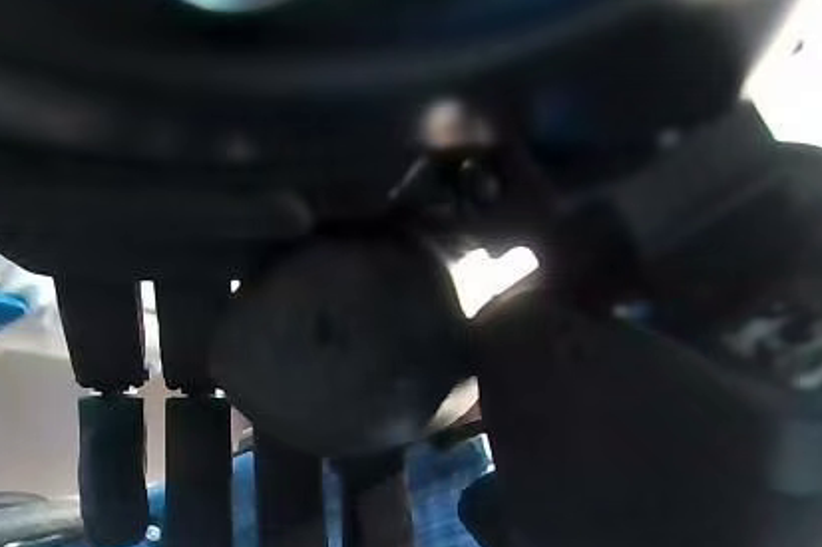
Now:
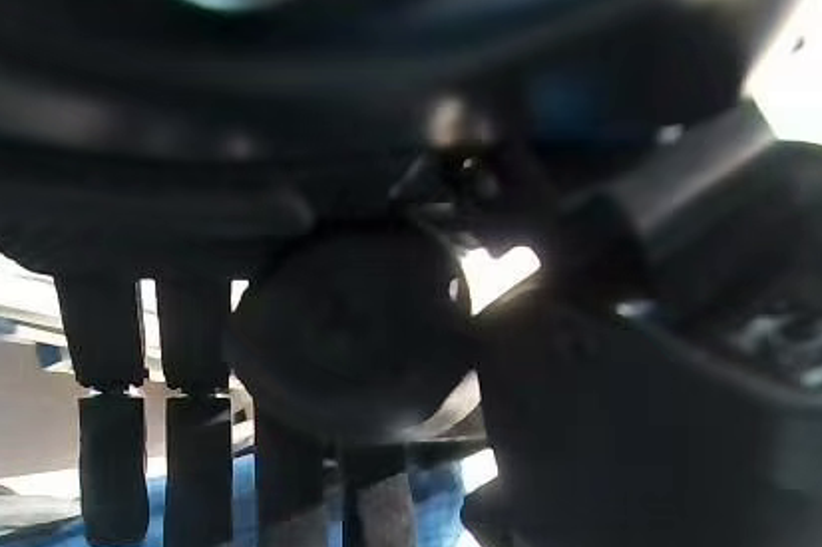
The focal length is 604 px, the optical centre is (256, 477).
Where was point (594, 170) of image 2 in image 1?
on the gripper
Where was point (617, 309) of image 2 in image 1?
on the gripper
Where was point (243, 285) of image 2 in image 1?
on the gripper
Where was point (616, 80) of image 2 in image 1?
on the gripper
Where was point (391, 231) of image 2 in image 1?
on the gripper
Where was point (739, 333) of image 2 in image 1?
on the gripper
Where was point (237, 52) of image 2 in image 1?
on the gripper
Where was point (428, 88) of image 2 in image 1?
on the gripper
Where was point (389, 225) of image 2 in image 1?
on the gripper
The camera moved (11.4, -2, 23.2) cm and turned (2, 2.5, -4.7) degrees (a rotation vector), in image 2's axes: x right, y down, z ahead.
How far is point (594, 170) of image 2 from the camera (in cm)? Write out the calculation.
Match in image 1: it moves with the camera, so can't triangulate
Depth by eye ≈ 5.5 cm
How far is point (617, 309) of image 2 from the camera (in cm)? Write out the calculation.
Match in image 1: it moves with the camera, so can't triangulate
Depth by eye ≈ 5.6 cm
